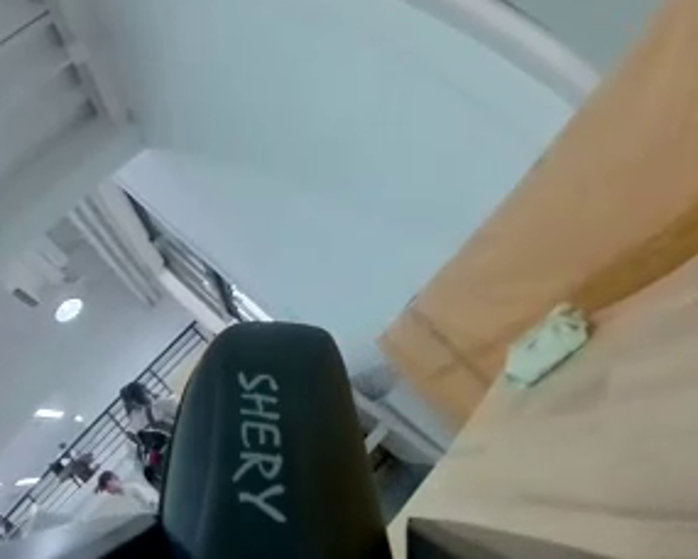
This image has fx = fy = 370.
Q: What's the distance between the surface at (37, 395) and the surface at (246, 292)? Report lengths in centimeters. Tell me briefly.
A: Approximately 328 cm.
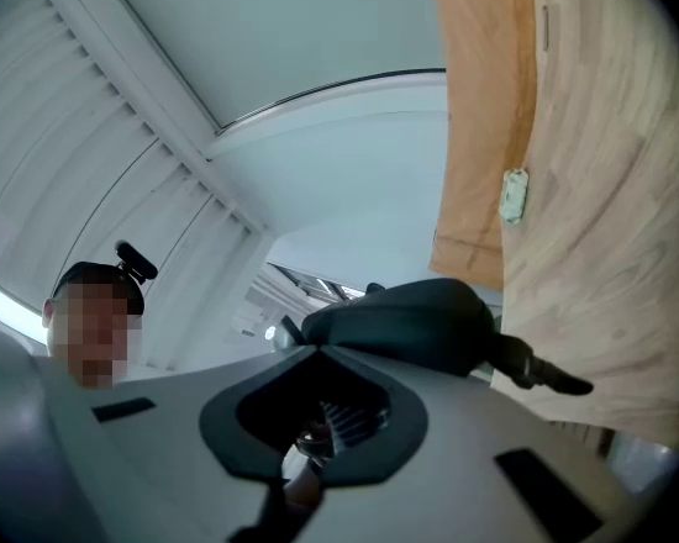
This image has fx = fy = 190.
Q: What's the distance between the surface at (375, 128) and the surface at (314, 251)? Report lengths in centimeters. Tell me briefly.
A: Approximately 152 cm.
